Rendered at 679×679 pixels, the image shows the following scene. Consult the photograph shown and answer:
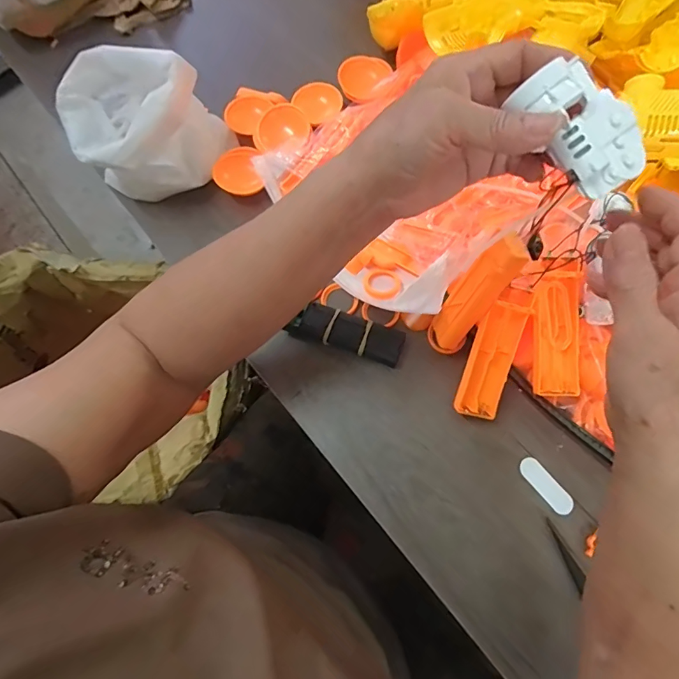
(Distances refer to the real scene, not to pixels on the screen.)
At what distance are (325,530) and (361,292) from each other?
271mm

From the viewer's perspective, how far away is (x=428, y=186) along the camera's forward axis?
245 millimetres

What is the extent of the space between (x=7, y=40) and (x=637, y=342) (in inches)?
28.83

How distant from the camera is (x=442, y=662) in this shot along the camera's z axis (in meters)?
0.442

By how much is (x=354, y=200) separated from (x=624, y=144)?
0.454 feet

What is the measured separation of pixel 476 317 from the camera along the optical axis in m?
0.343

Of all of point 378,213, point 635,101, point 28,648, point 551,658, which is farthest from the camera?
point 635,101

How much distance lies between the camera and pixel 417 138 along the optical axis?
0.213 metres

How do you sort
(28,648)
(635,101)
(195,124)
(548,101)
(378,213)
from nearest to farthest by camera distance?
(28,648)
(548,101)
(378,213)
(635,101)
(195,124)

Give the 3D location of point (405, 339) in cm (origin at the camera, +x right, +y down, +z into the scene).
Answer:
(6.3, 0.0, 40.9)

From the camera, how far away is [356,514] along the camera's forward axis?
1.638 ft

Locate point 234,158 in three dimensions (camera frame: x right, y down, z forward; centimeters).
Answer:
(-10.4, -18.4, 45.9)

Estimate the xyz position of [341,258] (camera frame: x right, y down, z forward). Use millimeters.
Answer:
(2, -51, 280)

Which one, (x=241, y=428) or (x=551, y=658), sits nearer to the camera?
(x=551, y=658)

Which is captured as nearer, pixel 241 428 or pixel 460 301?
pixel 460 301

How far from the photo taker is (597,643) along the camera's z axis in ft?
0.739

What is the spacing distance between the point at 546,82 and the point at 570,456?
28.8 cm

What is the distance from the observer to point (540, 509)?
347mm

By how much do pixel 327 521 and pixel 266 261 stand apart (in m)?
0.340

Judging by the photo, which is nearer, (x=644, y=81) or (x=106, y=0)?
(x=644, y=81)

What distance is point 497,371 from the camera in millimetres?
354

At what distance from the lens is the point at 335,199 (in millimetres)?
246

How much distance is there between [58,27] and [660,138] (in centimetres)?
67.2
